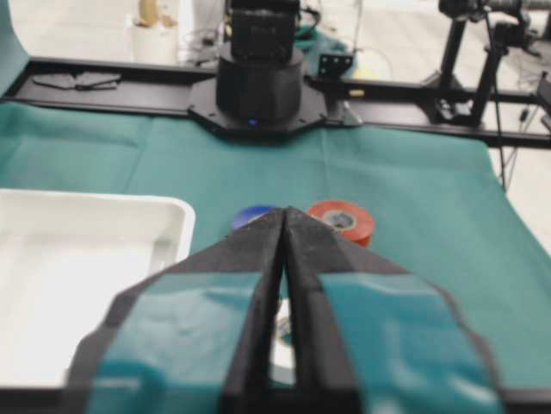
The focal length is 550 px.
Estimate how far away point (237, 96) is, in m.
0.775
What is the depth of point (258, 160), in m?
0.727
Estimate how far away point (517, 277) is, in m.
0.565
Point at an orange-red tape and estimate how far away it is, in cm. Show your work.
Pixel: (341, 219)
Endpoints: (315, 203), (373, 232)
Apparent size = sqrt((373 - 315)**2 + (232 - 203)**2) = 65 px
Physical size ~ 7.2 cm
Depth = focal length * physical size / apparent size = 550 * 7.2 / 65 = 60.9 cm
